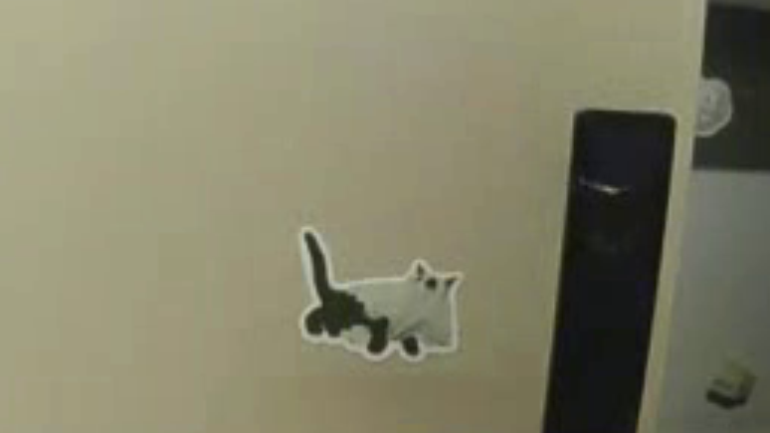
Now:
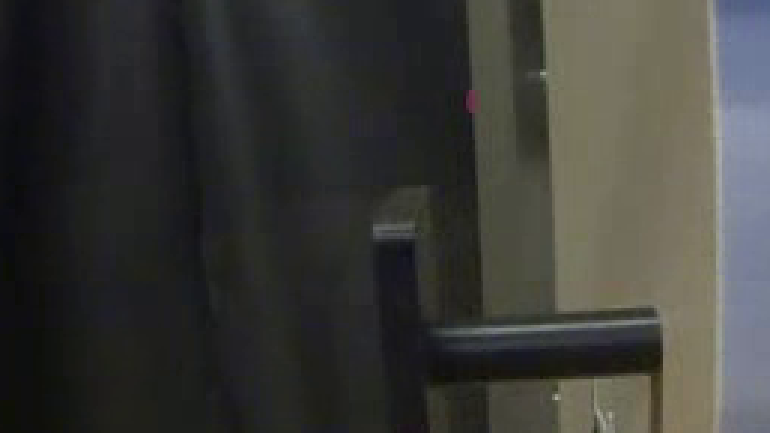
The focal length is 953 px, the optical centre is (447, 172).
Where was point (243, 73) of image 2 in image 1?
out of view
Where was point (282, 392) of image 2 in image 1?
out of view
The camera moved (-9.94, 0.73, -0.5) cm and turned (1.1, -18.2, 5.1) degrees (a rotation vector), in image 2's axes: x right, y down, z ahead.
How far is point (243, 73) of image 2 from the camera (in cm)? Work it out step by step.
Same point in image 1: out of view, so can't triangulate
Estimated depth ~ 79.5 cm
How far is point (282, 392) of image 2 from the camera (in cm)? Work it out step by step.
Same point in image 1: out of view, so can't triangulate
Estimated depth ~ 82.7 cm
